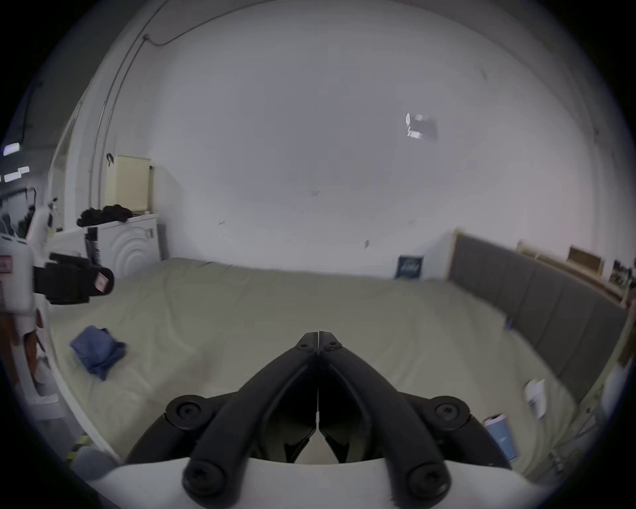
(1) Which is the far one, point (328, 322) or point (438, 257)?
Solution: Point (438, 257).
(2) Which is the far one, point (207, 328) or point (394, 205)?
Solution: Point (394, 205).
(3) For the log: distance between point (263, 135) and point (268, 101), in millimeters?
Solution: 263 millimeters.
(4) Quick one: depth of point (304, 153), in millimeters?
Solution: 1038 millimeters.
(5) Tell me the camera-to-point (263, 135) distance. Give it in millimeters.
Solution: 1025 millimeters.
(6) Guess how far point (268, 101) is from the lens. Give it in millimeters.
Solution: 957 millimeters.
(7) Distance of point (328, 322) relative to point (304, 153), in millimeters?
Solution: 949 millimeters.
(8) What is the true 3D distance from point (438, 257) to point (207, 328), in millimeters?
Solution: 1329 millimeters.
